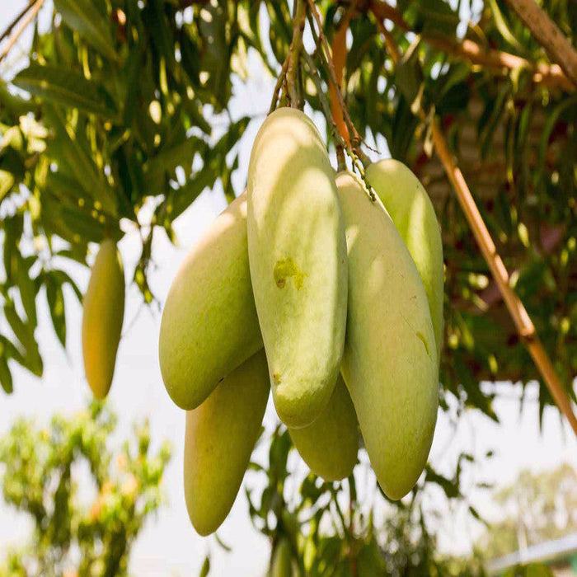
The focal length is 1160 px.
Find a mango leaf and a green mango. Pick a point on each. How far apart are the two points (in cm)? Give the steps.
Mango leaf: pixel (78, 161), depth ≈ 98.7 cm
Green mango: pixel (388, 343), depth ≈ 57.0 cm
Difference in the image plane ≈ 26.5 cm
Depth difference = 98.7 - 57.0 = 41.7 cm
Distance = √(difference in the image plane² + depth difference²) = √(26.5² + 41.7²) = 49.4 cm
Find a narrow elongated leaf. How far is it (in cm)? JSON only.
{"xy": [65, 89], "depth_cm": 96.1}
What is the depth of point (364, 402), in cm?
57.1
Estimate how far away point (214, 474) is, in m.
0.644
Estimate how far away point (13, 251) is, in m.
1.192
